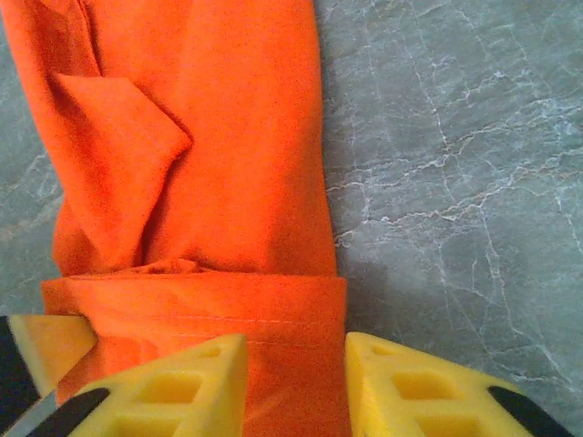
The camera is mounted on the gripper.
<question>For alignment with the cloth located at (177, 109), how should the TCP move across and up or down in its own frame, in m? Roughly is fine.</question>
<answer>0.05 m left / 0.04 m up</answer>
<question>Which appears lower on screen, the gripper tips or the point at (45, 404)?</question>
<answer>the point at (45, 404)</answer>
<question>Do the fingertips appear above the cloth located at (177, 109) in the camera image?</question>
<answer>no</answer>
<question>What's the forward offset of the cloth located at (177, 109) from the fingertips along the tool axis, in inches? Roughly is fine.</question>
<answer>4 in</answer>
